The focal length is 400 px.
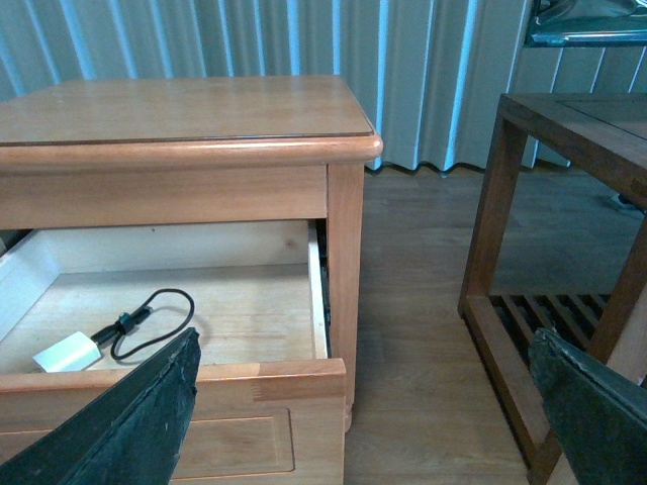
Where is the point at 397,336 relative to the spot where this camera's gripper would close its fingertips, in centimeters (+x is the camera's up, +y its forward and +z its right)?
(-16.7, 74.8, 14.7)

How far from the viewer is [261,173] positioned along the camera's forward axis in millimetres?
401

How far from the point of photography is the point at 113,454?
69 mm

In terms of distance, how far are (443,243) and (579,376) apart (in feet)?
3.762

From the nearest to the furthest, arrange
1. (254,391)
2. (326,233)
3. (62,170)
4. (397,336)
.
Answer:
1. (254,391)
2. (62,170)
3. (326,233)
4. (397,336)

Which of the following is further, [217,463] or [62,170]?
[62,170]

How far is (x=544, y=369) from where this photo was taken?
9.2 cm

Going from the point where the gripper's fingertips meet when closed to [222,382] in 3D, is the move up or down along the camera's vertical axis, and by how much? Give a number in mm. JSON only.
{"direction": "down", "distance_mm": 65}

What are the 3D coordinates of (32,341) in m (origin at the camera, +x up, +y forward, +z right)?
(-0.102, 0.432, -0.316)

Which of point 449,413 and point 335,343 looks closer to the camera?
point 335,343

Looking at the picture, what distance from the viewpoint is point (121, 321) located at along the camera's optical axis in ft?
1.436

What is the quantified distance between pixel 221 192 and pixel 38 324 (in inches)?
10.49

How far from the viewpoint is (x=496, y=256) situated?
820 mm

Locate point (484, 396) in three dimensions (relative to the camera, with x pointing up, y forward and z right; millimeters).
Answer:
(-268, 716, 288)

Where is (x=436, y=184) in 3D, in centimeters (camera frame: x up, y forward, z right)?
(24.4, 155.9, 43.4)

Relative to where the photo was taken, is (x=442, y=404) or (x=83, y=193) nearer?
(x=83, y=193)

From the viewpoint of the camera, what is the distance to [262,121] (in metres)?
0.432

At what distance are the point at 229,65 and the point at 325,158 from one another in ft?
3.979

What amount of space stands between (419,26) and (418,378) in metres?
1.198

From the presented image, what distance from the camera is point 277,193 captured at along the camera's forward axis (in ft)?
1.359

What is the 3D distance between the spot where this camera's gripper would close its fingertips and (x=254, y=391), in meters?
0.187

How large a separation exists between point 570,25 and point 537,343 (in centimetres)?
47.0

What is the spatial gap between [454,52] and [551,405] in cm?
157.7

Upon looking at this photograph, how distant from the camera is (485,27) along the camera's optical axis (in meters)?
1.392

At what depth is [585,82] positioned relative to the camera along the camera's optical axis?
59.06 inches

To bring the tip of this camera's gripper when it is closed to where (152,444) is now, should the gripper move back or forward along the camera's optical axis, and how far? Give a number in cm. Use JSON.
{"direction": "back", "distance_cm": 2.1}

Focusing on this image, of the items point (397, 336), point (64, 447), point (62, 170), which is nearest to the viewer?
point (64, 447)
